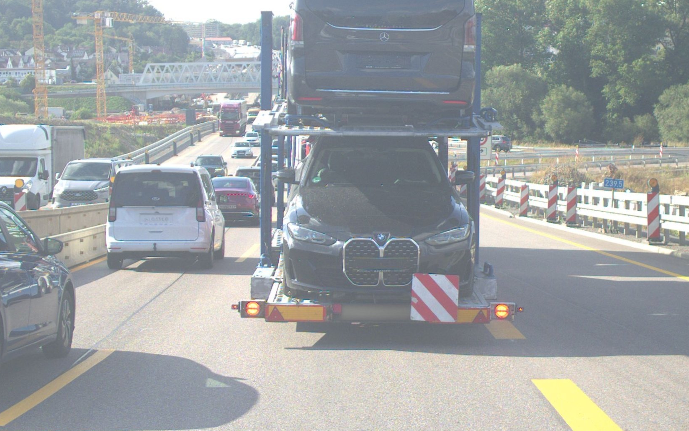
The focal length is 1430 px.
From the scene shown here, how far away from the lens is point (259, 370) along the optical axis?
38.9ft

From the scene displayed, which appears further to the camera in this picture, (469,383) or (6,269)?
(469,383)

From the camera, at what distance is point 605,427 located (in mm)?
9089

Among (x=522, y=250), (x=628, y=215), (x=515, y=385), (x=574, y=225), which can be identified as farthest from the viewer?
(x=574, y=225)

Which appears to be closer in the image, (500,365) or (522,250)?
(500,365)

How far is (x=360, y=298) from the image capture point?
14.7 meters

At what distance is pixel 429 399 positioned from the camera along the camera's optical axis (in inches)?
402

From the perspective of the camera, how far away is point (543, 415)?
9.47 m

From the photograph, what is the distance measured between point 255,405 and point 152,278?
502 inches

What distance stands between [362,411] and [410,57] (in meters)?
4.75

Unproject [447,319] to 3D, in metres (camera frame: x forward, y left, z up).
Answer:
(12.87, -0.93, -0.93)

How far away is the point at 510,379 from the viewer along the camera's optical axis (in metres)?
11.4

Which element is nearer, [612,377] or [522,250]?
[612,377]

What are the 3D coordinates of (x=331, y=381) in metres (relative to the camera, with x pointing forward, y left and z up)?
(11.15, 0.10, -1.28)

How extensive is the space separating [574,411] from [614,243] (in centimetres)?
2442

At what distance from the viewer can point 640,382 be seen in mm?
10912

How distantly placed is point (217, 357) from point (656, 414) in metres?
4.50

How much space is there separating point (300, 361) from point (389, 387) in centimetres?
201

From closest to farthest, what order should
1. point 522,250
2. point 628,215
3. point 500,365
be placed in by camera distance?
point 500,365 < point 522,250 < point 628,215

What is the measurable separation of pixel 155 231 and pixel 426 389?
45.4ft

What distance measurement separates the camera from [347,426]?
9.10m

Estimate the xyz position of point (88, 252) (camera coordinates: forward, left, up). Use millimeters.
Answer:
(25574, 4546, -654)

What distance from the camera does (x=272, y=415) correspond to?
9.51 m
